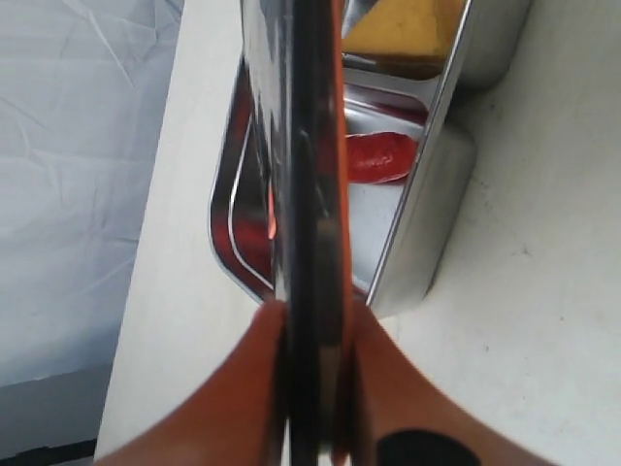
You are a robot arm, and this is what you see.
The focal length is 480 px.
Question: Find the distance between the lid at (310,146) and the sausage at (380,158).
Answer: roughly 186 mm

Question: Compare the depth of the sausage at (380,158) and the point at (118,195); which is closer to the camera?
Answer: the sausage at (380,158)

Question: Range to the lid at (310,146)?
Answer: roughly 75 mm

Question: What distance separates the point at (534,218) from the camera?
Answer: roughly 216 mm

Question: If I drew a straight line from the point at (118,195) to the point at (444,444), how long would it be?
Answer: roughly 602 mm

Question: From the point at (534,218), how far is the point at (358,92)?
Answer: roughly 113 mm

